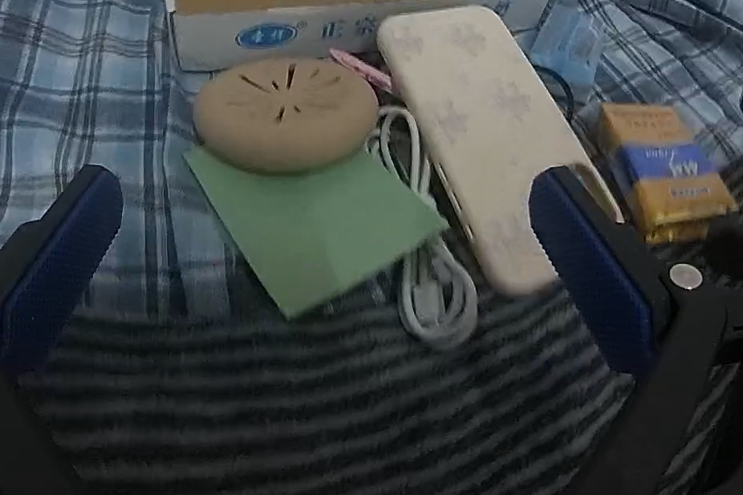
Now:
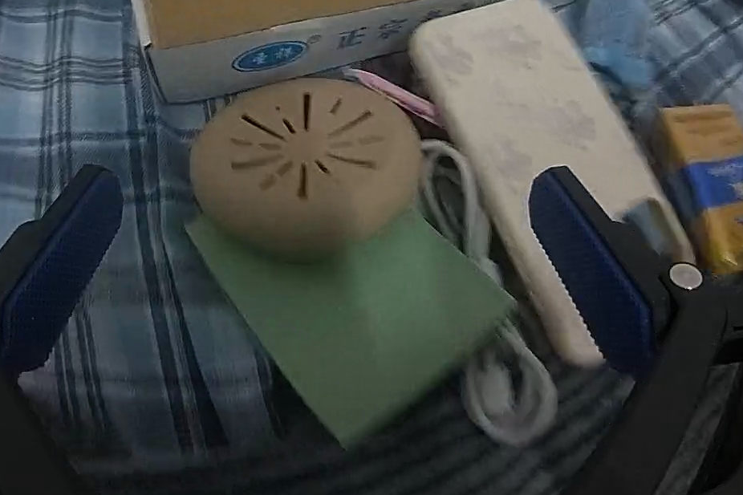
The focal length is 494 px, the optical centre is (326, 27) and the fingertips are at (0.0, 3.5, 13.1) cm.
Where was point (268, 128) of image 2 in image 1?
[259, 85]
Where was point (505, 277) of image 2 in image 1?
[441, 208]
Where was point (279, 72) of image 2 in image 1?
[272, 51]
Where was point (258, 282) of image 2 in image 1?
[236, 190]
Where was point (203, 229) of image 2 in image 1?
[198, 155]
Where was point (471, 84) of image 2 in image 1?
[422, 61]
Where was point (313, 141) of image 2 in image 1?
[292, 94]
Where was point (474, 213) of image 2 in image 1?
[418, 157]
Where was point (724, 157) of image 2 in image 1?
[662, 144]
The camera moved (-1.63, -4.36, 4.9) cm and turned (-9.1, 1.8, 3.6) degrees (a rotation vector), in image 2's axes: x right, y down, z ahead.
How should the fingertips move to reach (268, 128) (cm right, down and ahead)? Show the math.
In image 1: (259, 85)
Lens distortion: small
With the camera's turn undone = (259, 85) rotated by (9.1, -1.8, -3.6) degrees = (245, 11)
Shift in y = 11 - 128 = -117 px
Pixels from centre = 11 - 27 = -16 px
Depth = (focal length * move down - pixels from centre * move ahead) / shift = (494 * (-4.36) - (-16) * 4.9) / (-117) = (-2153.84 - (-78.4)) / (-117) = -2075.44 / (-117) = 17.7 cm
Right of the camera = (x - centre x) * depth / focal length = (268 - 326) * 17.7 / 494 = -2.1 cm
Down from the camera = (y - centre y) * depth / focal length = (128 - 27) * 17.7 / 494 = 3.6 cm
Offset = (right, down, depth) - fingertips = (-2.1, 3.6, 17.7) - (0.0, 3.5, 13.1) = (-2.1, 0.1, 4.6) cm
Between the fingers? no
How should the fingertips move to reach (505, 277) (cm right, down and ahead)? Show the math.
In image 1: (441, 208)
Lens distortion: too large to triangulate
Depth ~ 14.3 cm
Right of the camera ~ 6.1 cm
Down from the camera ~ 8.4 cm
Offset = (right, down, depth) - fingertips = (6.1, 8.4, 14.3) - (0.0, 3.5, 13.1) = (6.1, 4.9, 1.2) cm
Between the fingers? no
